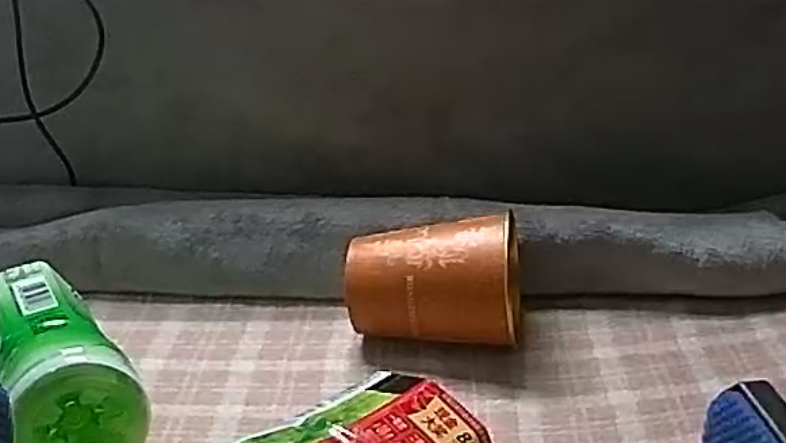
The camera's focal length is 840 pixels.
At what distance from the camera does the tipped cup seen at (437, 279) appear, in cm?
39.8 cm.
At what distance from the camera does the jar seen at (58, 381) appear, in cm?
30.6 cm.
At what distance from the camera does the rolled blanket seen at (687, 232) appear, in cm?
43.8 cm.
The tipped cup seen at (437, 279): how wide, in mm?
61 mm.
